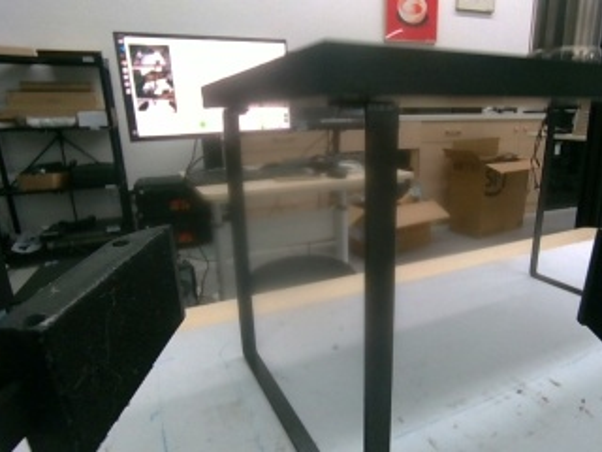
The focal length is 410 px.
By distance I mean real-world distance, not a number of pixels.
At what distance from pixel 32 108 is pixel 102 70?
469mm

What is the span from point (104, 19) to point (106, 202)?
1125 mm

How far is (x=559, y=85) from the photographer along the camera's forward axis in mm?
152

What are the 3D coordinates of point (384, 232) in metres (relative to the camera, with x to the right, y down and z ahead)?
(0.028, 0.002, 0.134)

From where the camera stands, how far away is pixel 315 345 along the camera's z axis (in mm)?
360

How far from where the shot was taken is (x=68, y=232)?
2.645m

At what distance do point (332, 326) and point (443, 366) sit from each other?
0.364ft

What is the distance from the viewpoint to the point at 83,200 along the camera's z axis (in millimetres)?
2826

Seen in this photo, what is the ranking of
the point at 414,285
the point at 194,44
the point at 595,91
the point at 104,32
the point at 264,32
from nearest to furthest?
the point at 595,91, the point at 414,285, the point at 194,44, the point at 104,32, the point at 264,32

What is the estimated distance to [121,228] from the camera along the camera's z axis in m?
2.674

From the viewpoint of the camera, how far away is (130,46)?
1.446m

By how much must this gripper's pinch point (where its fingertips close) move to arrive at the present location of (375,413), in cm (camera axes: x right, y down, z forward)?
(0.8, 6.3, 4.0)

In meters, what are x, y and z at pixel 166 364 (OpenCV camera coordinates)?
(-0.109, 0.114, 0.345)

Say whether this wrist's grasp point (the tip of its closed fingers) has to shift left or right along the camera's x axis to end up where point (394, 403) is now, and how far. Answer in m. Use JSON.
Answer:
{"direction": "right", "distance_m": 0.045}

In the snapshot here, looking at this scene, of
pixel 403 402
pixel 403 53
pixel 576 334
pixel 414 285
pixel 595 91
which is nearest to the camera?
pixel 403 53

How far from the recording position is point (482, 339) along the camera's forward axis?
0.351m

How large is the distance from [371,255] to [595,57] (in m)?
0.204

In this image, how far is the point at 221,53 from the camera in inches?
60.66

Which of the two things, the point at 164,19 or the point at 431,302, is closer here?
the point at 431,302

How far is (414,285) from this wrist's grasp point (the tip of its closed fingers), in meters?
0.379

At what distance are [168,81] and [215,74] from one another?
169 mm

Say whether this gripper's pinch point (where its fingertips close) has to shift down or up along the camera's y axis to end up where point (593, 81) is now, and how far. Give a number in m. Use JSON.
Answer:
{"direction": "up", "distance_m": 0.068}

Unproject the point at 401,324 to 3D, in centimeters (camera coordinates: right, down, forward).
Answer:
(9.7, 9.5, 38.3)

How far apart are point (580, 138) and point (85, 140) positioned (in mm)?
2901

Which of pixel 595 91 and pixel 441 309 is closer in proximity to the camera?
pixel 595 91

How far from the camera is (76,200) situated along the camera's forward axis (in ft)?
9.240

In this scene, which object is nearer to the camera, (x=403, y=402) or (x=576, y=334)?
(x=403, y=402)
